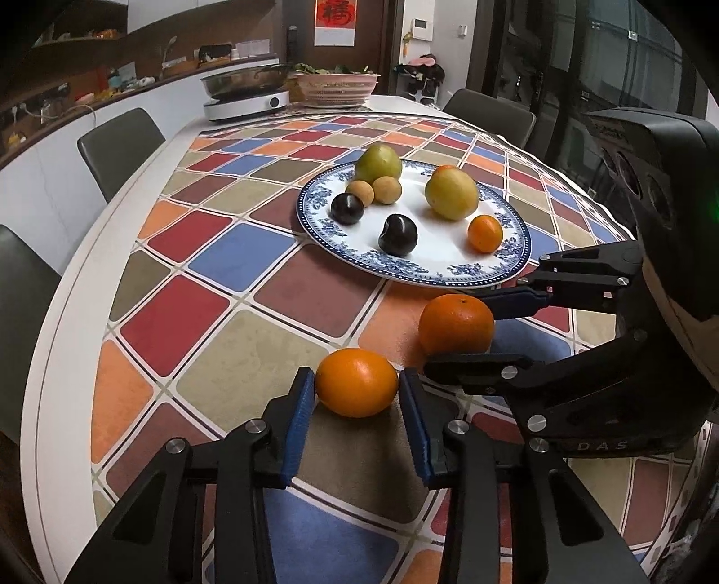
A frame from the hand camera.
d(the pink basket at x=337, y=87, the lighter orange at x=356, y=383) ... 0.751 meters
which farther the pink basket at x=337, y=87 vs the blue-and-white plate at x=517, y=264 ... the pink basket
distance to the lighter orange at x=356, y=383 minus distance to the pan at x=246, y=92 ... -0.411 meters
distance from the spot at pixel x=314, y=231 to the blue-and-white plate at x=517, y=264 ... 0.160 meters
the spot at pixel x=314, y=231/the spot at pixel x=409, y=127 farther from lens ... the spot at pixel x=409, y=127
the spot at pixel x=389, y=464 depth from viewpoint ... 0.113 meters
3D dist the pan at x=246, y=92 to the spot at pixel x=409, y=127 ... 0.435 meters
